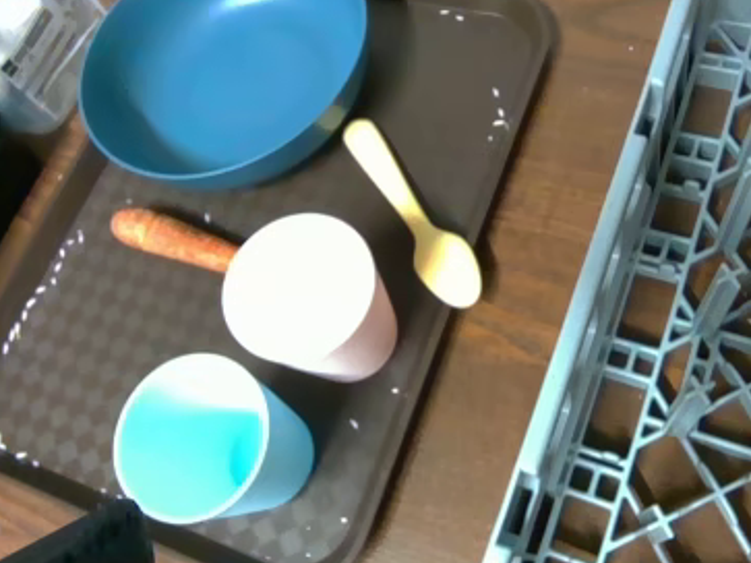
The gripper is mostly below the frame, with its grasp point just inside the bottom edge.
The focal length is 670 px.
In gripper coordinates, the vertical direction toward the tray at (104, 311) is down.
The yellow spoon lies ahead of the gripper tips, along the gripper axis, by 29 centimetres.
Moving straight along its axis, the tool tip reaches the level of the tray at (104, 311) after 32 centimetres.
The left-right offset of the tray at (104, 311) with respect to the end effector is 24 centimetres left.
